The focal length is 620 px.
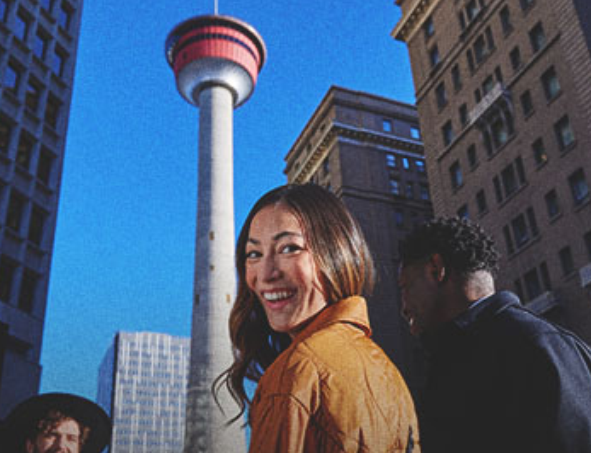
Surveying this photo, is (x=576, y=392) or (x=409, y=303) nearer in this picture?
(x=576, y=392)

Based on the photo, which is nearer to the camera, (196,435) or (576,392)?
(576,392)

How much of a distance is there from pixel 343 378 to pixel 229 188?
42.4 meters

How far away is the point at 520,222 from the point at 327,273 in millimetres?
34543

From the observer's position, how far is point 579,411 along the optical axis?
1.73 metres

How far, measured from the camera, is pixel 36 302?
24.7m

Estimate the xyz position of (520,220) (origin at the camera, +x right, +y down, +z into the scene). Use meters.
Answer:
(12.09, -0.24, 34.44)

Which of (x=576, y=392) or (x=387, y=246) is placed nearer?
(x=576, y=392)

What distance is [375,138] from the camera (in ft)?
195

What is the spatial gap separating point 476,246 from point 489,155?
36.8 meters

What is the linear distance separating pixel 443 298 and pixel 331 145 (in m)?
56.3

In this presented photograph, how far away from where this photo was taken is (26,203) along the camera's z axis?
2579 cm

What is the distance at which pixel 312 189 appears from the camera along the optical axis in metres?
2.19

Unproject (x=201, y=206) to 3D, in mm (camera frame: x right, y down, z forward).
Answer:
(-6370, -1267, 42008)

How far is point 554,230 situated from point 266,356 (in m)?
31.9

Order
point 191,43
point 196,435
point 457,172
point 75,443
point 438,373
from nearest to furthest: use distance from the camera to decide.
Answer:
1. point 438,373
2. point 75,443
3. point 196,435
4. point 457,172
5. point 191,43

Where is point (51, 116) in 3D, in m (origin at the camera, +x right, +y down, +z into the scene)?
(-11.50, -5.14, 29.22)

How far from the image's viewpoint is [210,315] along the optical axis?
37535 millimetres

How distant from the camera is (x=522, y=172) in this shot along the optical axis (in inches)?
1381

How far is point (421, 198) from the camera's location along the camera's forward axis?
192 ft

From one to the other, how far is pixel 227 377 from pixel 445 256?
1.28 metres

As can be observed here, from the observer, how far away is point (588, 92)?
31.1 meters

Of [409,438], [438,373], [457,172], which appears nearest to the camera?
[409,438]
